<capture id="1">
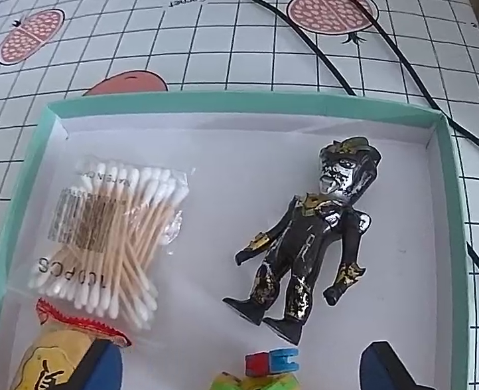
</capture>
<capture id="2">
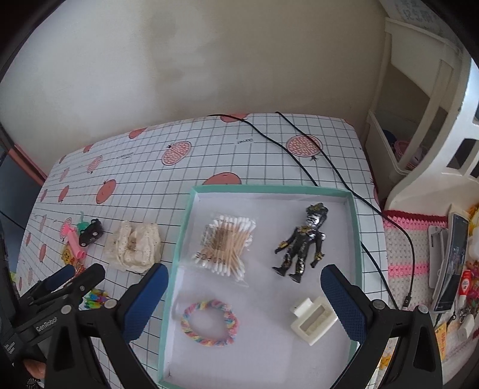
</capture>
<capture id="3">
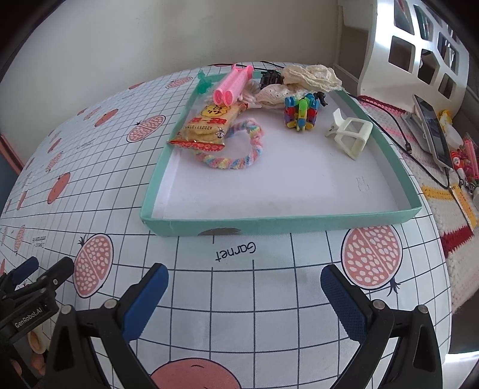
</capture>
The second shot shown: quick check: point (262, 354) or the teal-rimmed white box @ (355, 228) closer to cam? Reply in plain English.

Point (262, 354), it seems.

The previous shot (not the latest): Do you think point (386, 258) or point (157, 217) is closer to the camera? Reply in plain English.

Point (386, 258) is closer.

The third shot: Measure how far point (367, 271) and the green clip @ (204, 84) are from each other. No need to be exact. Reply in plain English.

I'd say 14 inches.

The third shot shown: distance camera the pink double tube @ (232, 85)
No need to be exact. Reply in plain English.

7 inches from the camera.

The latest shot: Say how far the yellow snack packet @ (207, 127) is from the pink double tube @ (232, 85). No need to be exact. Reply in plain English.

Roughly 3 inches in a straight line.

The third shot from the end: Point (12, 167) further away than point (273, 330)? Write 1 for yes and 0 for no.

1

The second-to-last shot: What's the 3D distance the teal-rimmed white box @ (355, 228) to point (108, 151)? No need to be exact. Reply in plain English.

roughly 26 inches

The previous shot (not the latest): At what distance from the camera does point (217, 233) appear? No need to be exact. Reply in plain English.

Close to 9 inches.

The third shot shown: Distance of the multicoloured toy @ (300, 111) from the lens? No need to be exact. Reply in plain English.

It's 7 inches away.

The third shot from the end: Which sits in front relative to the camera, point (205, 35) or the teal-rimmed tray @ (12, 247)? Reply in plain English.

The teal-rimmed tray @ (12, 247) is in front.

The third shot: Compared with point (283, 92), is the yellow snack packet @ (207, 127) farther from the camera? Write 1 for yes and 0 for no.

0

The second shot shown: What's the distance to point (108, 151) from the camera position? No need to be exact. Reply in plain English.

18 inches, roughly.

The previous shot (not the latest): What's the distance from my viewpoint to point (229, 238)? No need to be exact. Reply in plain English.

Roughly 9 inches from the viewpoint.

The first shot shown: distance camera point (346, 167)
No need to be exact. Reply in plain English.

The camera is 9 inches from point (346, 167).

